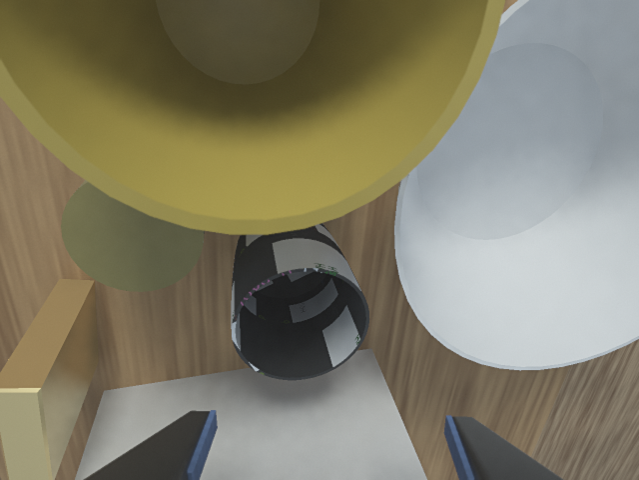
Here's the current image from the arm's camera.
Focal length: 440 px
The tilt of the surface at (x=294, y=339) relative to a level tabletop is 89 deg.
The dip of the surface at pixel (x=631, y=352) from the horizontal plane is 0 deg.
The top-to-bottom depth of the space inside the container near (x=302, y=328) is 1.8 inches.
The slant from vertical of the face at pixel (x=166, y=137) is 8 deg.
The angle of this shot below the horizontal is 61 deg.
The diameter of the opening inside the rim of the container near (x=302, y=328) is 1.7 inches.
